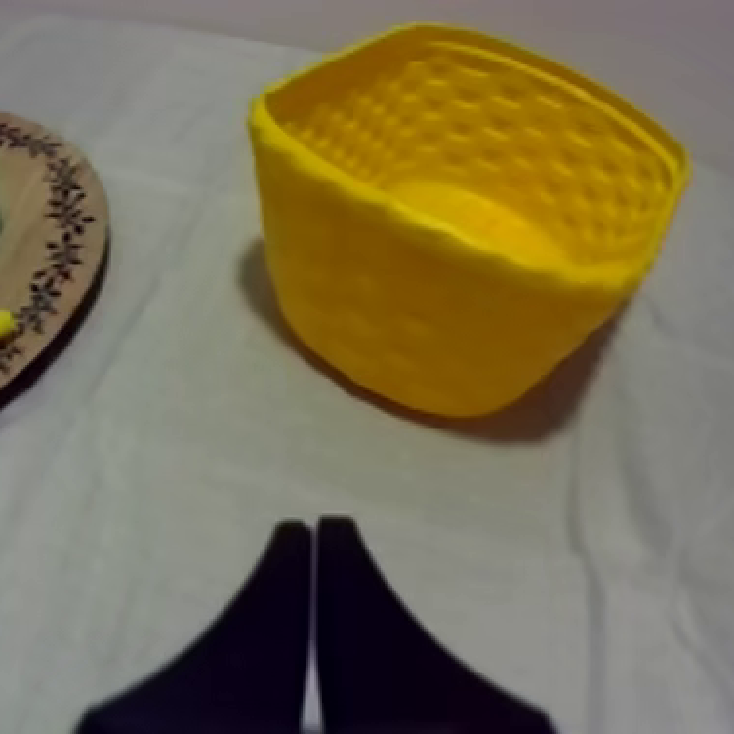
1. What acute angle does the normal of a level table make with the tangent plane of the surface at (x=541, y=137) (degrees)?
Around 7 degrees.
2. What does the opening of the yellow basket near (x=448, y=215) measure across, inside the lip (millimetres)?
Around 209 mm.
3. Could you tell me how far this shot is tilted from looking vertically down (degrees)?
Around 44 degrees.
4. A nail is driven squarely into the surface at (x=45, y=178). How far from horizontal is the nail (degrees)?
Around 82 degrees.
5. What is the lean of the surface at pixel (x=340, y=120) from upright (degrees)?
Around 12 degrees.
